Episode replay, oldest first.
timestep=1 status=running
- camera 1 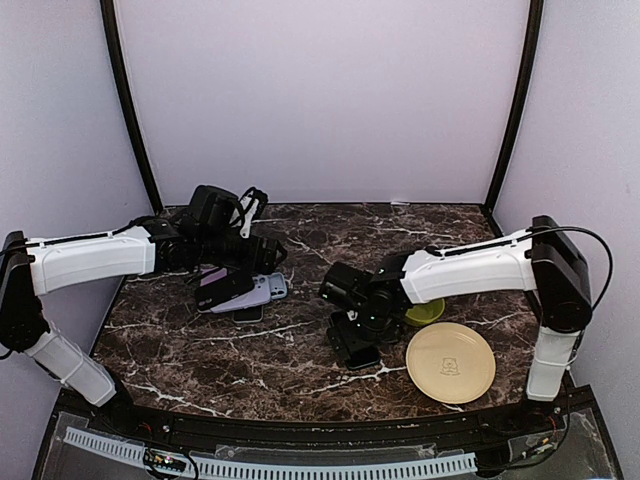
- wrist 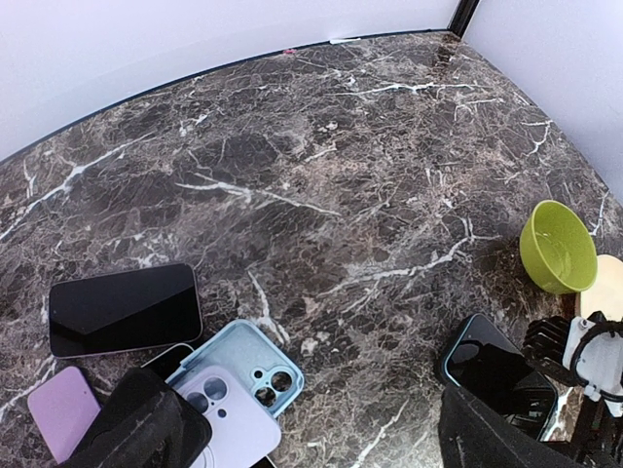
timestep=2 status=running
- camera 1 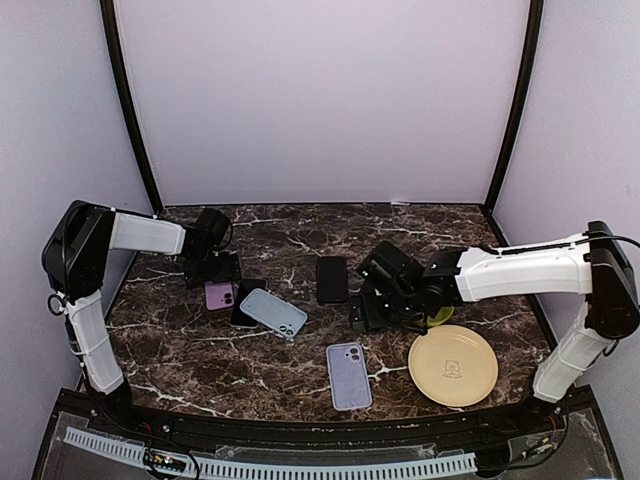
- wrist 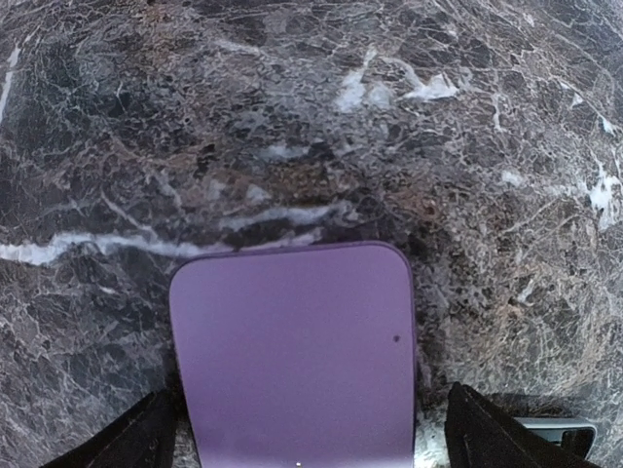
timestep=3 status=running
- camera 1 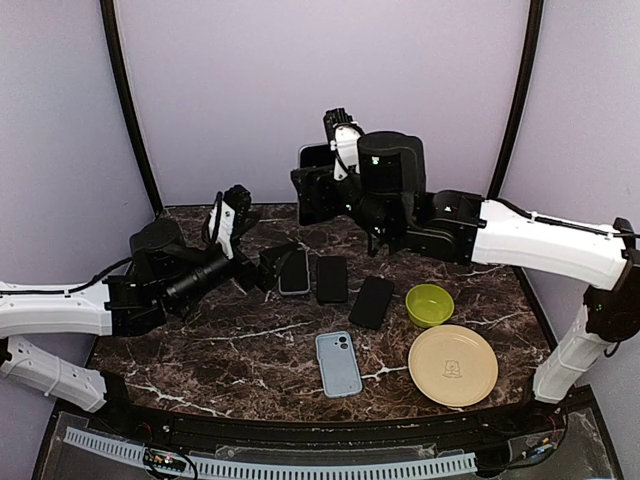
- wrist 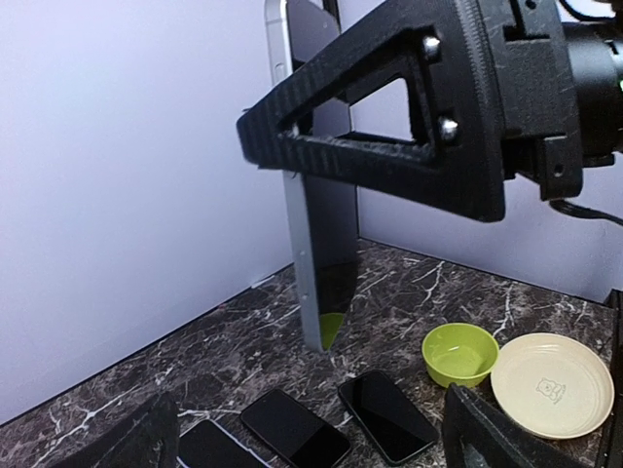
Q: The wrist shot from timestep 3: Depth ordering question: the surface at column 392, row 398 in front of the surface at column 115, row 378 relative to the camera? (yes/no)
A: Yes
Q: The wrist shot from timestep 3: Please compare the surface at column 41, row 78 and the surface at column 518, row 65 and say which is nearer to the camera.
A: The surface at column 518, row 65
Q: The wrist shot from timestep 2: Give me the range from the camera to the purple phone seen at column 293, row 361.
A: About 89 millimetres
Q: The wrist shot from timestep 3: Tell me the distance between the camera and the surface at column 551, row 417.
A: About 309 millimetres
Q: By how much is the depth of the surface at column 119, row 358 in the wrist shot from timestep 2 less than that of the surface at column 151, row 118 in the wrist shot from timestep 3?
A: 429 millimetres
